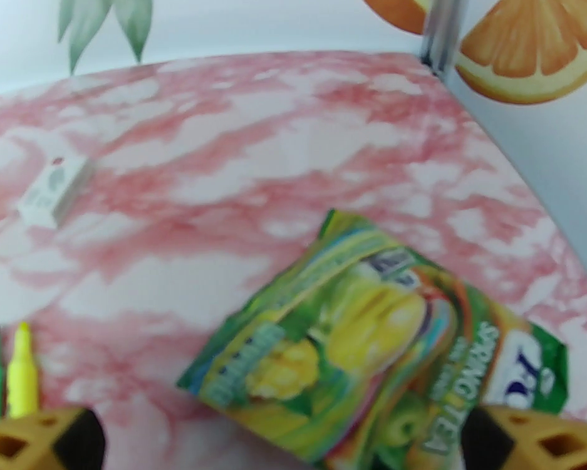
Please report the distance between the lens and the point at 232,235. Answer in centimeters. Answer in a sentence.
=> The point at 232,235 lies at roughly 23.2 cm from the camera.
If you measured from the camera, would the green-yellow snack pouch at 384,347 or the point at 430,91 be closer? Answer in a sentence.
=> Of the two, the green-yellow snack pouch at 384,347 and the point at 430,91, the one nearest the camera is the green-yellow snack pouch at 384,347.
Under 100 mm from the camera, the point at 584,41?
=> no
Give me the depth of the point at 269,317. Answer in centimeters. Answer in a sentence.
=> Along the camera's viewing axis, the point at 269,317 is 17.4 cm out.
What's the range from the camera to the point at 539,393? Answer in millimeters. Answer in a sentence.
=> The camera is separated from the point at 539,393 by 157 mm.
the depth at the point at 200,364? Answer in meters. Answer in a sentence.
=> The z-distance from the camera to the point at 200,364 is 0.165 m.
